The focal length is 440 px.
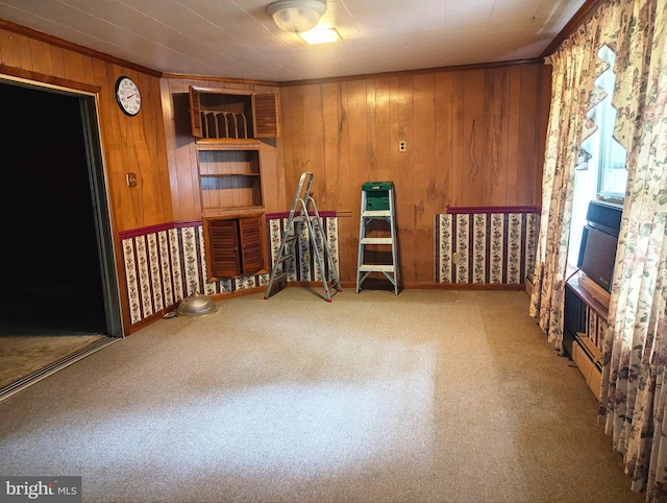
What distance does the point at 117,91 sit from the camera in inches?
145

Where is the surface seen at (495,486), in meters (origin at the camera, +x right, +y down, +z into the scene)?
(0.67, 0.97, 1.82)

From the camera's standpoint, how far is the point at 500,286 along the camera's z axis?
466 cm

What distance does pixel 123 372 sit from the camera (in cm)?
305

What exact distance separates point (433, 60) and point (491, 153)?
3.61 feet

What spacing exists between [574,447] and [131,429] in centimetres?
220

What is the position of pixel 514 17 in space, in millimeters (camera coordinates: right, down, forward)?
(1243, -1608, 3037)

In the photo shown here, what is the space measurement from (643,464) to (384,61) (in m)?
3.60

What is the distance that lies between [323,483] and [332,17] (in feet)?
8.98

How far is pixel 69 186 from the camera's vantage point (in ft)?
17.9

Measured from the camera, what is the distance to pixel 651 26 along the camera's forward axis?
1.77 m

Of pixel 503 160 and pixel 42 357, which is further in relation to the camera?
pixel 503 160

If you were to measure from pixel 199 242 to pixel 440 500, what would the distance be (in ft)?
11.5

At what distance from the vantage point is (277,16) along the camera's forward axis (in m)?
2.70

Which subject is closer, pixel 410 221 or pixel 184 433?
pixel 184 433

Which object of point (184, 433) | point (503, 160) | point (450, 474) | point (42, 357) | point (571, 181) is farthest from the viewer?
point (503, 160)

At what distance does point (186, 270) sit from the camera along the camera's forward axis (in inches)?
177

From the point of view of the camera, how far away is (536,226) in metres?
4.43

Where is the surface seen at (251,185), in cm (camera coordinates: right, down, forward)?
(-92, -75, 498)

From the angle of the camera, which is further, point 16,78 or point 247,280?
point 247,280

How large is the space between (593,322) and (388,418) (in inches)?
54.4

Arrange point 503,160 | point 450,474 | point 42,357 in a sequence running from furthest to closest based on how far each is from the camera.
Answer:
point 503,160
point 42,357
point 450,474

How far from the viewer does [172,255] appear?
4359mm
